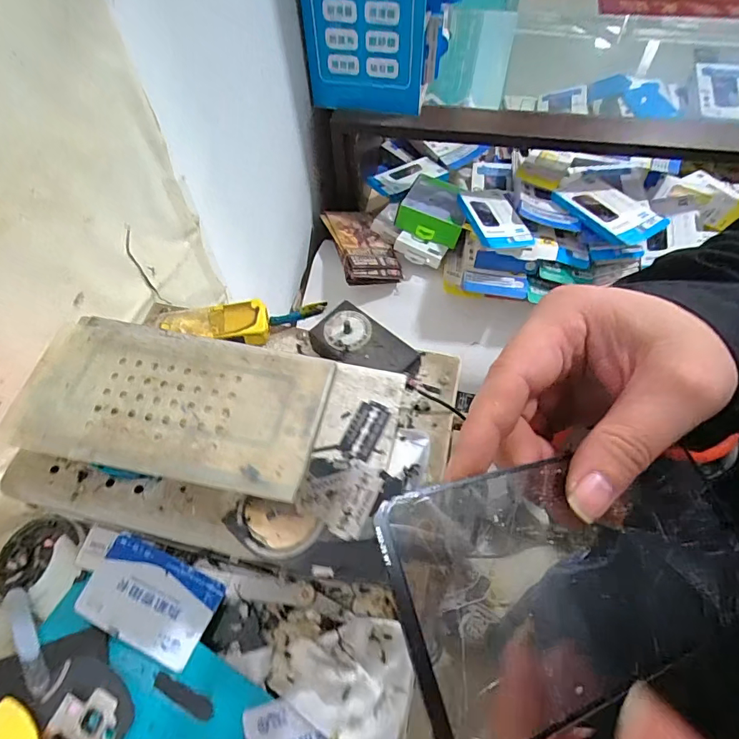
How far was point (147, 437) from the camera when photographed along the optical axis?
237 mm

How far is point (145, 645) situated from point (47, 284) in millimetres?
308

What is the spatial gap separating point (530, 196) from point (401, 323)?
0.376 meters

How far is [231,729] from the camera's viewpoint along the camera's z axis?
0.879ft

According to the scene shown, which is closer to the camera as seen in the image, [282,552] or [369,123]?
[282,552]

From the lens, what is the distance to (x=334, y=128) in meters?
0.978

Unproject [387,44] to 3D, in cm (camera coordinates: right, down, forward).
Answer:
(3.1, -57.4, 79.0)

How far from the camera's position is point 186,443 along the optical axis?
0.234 meters

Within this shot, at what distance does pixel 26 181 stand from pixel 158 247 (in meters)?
0.168

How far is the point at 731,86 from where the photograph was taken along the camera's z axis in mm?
1190

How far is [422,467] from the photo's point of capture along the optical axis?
0.356 meters

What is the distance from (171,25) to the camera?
2.234 feet

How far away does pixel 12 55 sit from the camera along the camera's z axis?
12.85 inches

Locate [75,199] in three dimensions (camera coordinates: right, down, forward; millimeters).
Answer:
(-264, -153, 403)

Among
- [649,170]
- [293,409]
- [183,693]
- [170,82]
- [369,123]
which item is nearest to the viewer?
[293,409]

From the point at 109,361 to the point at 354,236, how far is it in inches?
30.50

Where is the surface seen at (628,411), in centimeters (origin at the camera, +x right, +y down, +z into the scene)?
(9.8, 1.6, 16.9)

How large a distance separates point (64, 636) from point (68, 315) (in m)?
0.274

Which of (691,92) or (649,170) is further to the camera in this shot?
(691,92)

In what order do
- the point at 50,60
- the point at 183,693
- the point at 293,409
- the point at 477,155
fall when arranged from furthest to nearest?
the point at 477,155, the point at 50,60, the point at 183,693, the point at 293,409

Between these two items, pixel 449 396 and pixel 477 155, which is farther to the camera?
pixel 477 155

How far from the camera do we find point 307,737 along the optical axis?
269 millimetres

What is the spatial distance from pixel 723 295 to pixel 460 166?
1115 mm
